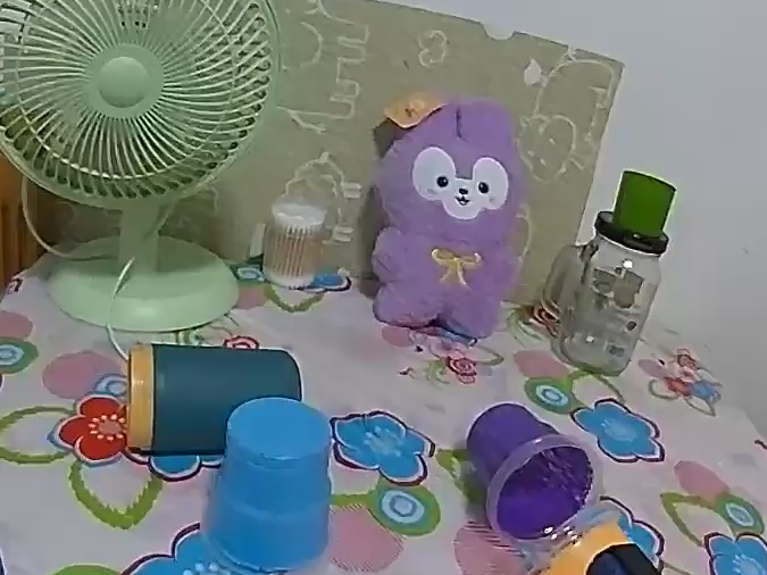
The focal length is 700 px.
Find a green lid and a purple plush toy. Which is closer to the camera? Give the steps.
Green lid: at (644, 198), depth: about 55.4 cm
Purple plush toy: at (449, 182), depth: about 61.4 cm
Compare the depths: 55.4 < 61.4
Answer: green lid
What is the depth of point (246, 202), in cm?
71.0
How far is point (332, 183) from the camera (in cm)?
69.8
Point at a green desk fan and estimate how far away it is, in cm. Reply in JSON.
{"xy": [126, 49], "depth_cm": 42.8}
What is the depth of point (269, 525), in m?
0.347
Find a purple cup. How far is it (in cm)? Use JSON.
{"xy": [538, 475], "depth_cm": 42.3}
